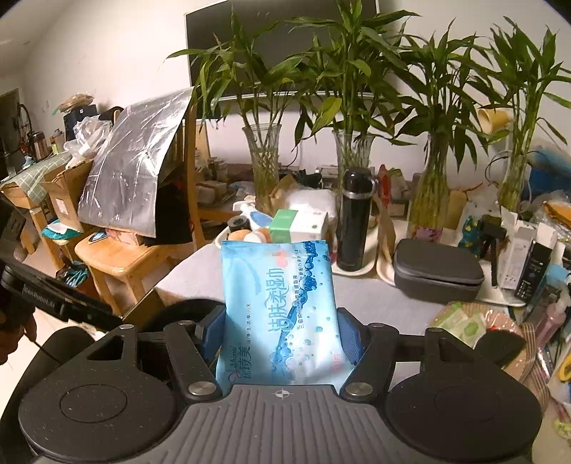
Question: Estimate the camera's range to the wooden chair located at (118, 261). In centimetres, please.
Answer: 74.4 centimeters.

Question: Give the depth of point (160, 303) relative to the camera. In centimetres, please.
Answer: 36.2 centimeters.

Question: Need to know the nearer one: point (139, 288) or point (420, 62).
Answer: Point (420, 62).

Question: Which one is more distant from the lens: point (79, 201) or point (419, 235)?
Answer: Point (79, 201).

